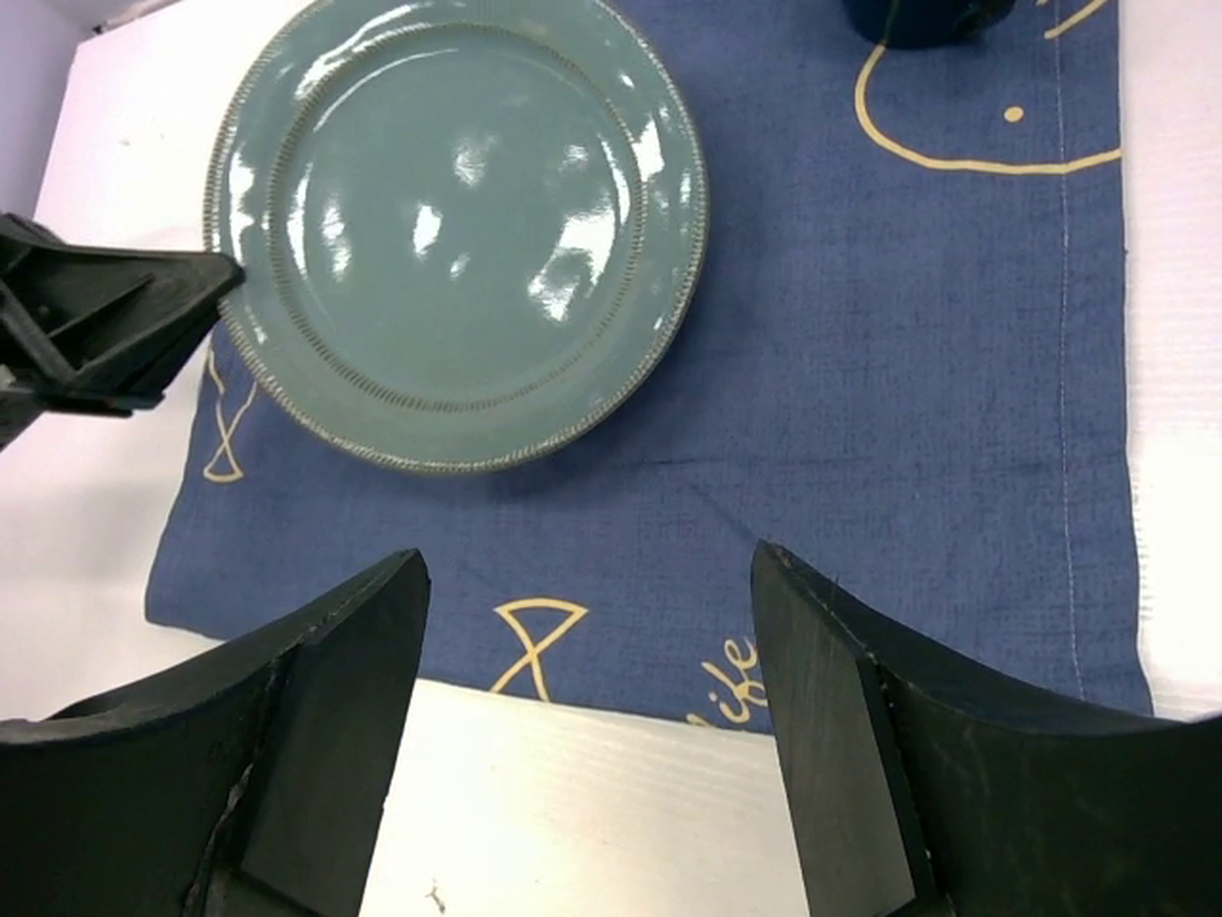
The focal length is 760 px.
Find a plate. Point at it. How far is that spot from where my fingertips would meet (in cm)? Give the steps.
Where the fingertips would meet: at (587, 561), depth: about 14.9 cm
Plate: at (455, 195), depth: about 33.6 cm
Ahead = object depth - fingertip depth = 33.6 - 14.9 = 18.7 cm
Right of the fingertips: about -6.6 cm
Down from the fingertips: about -13.9 cm
Total distance = sqrt(ahead^2 + right^2 + down^2) = sqrt(18.7^2 + (-6.6)^2 + (-13.9)^2) = 24.2 cm
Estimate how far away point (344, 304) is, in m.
0.336
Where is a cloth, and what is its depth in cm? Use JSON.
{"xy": [884, 396], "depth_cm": 30.5}
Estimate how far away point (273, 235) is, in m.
0.334
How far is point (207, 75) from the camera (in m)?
0.605
